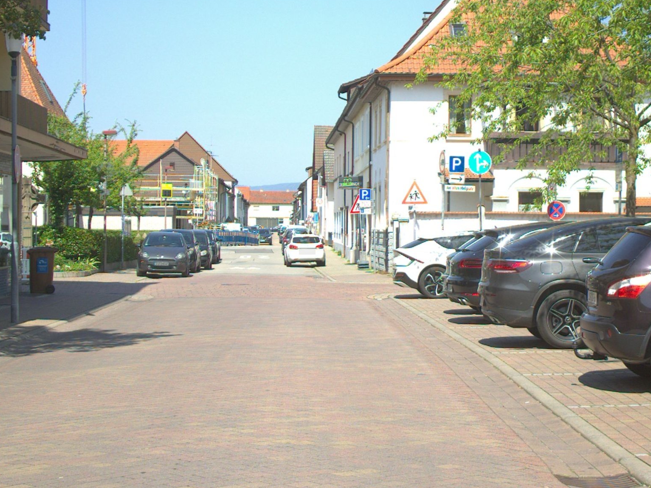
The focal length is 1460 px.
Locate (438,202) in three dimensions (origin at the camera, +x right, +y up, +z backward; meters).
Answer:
(3.45, 1.27, -44.66)

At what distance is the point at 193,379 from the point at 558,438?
4.54 m

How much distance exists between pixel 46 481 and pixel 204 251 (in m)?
45.1

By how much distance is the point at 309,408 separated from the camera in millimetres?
12294

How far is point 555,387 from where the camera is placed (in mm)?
14031

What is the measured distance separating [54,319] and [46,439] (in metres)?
13.5

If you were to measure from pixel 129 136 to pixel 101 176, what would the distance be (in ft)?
21.7

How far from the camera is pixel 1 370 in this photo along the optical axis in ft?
53.0

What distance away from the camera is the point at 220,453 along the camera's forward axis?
9.70 meters

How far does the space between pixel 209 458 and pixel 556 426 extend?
3.52 m

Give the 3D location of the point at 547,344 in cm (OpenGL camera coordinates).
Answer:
(287, -129, -1882)

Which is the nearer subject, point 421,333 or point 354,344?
point 354,344

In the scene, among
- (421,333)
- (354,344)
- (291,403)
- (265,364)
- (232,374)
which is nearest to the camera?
(291,403)

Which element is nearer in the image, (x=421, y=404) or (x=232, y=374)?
(x=421, y=404)

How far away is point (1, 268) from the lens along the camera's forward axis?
33336 millimetres

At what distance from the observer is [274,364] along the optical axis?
52.2 ft

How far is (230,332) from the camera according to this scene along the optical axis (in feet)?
69.1

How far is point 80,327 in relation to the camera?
23.0m

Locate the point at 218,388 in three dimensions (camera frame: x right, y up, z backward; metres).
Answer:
(-1.02, -1.36, -13.78)

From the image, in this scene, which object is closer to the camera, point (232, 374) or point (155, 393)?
point (155, 393)

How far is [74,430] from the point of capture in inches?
432

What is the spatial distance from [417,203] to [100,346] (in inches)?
1023

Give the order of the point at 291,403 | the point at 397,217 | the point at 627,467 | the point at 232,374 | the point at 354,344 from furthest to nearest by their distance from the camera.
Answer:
the point at 397,217 > the point at 354,344 > the point at 232,374 > the point at 291,403 > the point at 627,467
